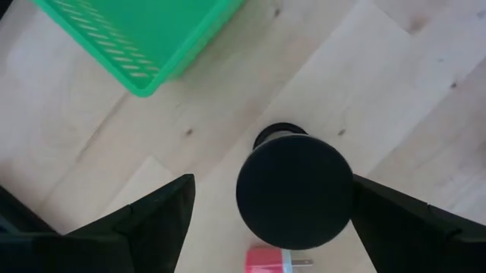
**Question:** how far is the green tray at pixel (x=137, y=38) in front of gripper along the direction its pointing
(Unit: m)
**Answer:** Approximately 0.106 m.

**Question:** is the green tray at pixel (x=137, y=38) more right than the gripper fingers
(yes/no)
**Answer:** no

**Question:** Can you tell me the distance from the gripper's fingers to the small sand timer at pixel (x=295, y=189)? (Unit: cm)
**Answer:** 2.1 cm away.

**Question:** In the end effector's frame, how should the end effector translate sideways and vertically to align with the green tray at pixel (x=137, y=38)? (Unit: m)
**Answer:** Move 0.093 m left and 0.064 m up.

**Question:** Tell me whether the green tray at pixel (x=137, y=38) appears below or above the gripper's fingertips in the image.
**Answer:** The green tray at pixel (x=137, y=38) appears above the gripper's fingertips in the image.

